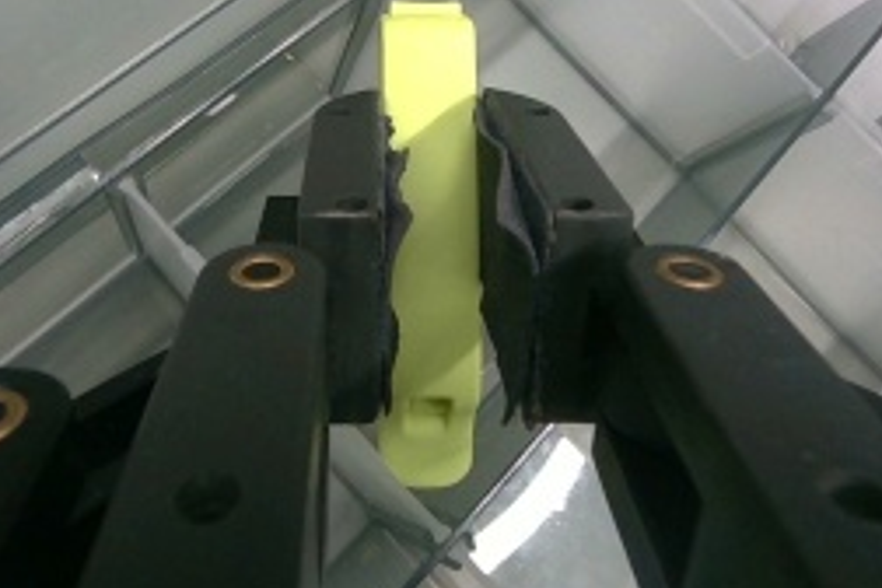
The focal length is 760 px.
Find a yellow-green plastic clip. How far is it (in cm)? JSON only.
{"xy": [428, 103], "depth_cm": 9.6}
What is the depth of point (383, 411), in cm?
9.3
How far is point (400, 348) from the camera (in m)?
0.09
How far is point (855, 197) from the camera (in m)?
0.14
